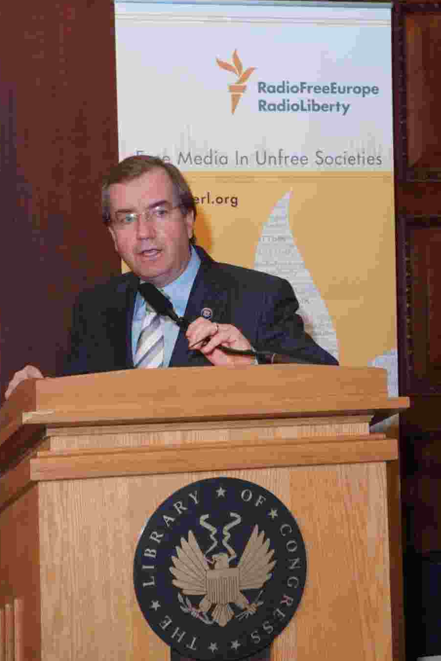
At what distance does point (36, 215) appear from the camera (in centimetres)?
497

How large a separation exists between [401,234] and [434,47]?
0.92m

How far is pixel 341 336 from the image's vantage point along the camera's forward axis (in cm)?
455

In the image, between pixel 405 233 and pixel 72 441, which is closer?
pixel 72 441

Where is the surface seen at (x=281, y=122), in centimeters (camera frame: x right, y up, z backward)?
(25, 87, -453)

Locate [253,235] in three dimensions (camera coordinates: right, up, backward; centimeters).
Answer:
(14, 40, -452)

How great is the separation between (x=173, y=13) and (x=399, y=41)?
1.33m

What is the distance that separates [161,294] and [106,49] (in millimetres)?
2782

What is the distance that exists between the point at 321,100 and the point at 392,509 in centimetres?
252

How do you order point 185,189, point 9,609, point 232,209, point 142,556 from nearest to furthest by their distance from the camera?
point 142,556 → point 9,609 → point 185,189 → point 232,209

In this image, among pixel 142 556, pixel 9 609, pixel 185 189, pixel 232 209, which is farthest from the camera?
pixel 232 209

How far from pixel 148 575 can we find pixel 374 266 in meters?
3.00

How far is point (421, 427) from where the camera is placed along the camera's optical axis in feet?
17.2

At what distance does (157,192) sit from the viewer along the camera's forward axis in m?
3.36

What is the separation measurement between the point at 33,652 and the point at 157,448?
0.39 m

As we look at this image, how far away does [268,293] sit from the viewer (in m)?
3.29

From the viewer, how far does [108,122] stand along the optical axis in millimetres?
5033

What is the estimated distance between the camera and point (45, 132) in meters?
4.98

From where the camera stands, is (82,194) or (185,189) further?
(82,194)

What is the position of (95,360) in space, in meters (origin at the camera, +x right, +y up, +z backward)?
(-0.37, -0.09, -3.24)

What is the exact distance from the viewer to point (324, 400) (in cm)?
188

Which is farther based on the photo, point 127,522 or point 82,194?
point 82,194

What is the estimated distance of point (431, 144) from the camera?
5255 mm
